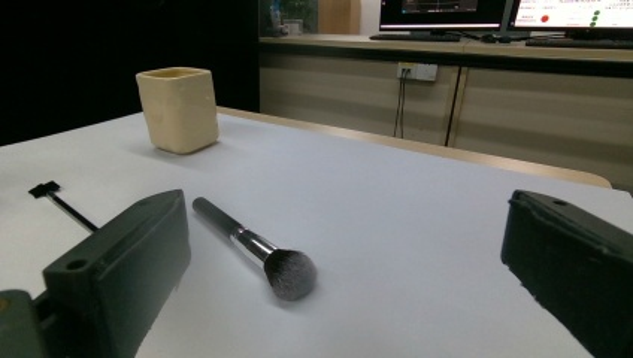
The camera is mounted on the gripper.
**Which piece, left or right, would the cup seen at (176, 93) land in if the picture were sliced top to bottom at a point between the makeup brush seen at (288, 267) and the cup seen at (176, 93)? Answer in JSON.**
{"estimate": "left"}

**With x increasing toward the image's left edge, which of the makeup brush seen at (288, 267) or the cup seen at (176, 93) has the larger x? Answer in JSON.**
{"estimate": "the cup"}

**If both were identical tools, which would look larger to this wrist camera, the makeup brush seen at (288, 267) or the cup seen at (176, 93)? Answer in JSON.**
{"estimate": "the makeup brush"}

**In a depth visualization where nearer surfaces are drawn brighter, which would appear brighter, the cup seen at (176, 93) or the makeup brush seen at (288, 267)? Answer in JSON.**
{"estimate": "the makeup brush"}

